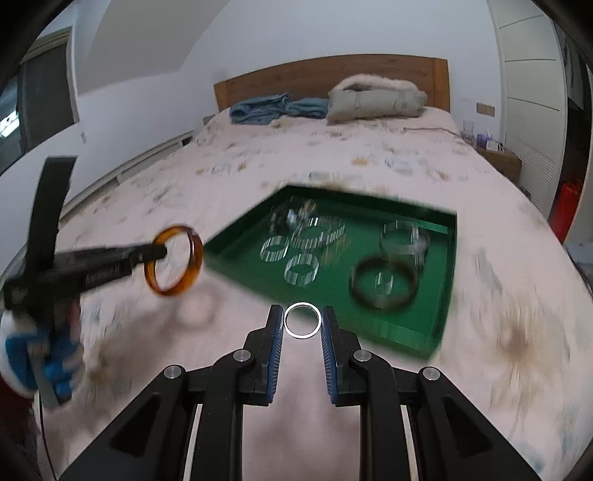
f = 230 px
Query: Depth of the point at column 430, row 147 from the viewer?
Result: Around 0.656 m.
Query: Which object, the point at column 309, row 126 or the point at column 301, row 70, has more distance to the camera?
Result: the point at column 301, row 70
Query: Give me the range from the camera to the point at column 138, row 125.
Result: It's 1.340 m away.
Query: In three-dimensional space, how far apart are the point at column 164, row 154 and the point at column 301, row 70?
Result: It comes to 1.407 m.
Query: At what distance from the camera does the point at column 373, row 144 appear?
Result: It's roughly 0.706 m from the lens.
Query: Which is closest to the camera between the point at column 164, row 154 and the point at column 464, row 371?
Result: Looks like the point at column 464, row 371.
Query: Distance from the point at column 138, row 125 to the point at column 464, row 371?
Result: Close to 2.273 m.
